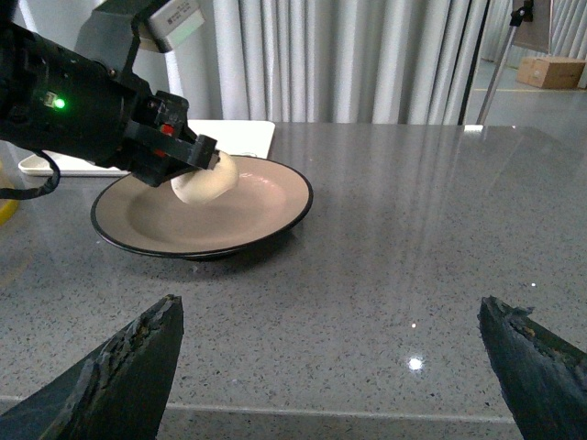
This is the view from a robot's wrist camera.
Query: Lateral offset direction of the plate at column 139, row 217 relative to the TCP: left or right?
a: left
b: right
Result: a: left
Query: depth from camera for the plate at column 139, row 217
a: 523 millimetres
b: 371 millimetres
Result: b: 371 millimetres
